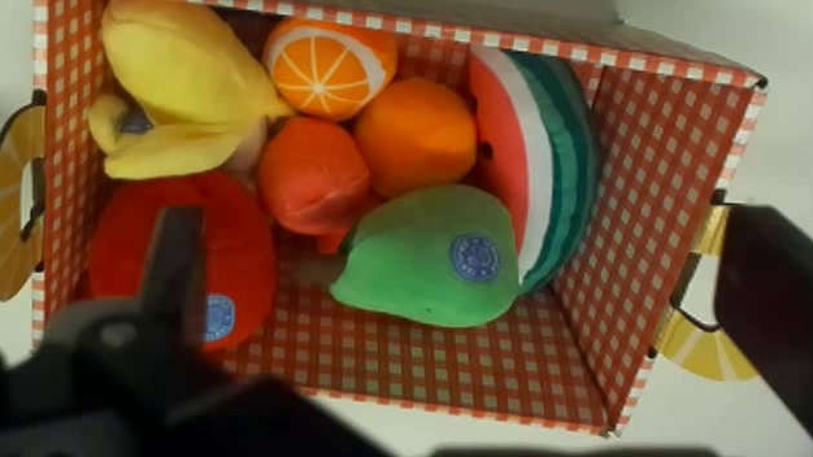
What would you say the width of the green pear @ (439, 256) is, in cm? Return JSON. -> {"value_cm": 7.2}
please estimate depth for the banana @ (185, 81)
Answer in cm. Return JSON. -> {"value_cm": 37.9}
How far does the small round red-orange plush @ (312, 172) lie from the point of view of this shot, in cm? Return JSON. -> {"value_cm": 40.1}
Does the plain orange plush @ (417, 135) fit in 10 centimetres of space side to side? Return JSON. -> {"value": true}
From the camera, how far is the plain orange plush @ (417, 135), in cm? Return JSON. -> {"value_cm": 41.2}
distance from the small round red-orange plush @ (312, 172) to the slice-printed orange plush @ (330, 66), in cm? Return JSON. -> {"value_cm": 4.5}
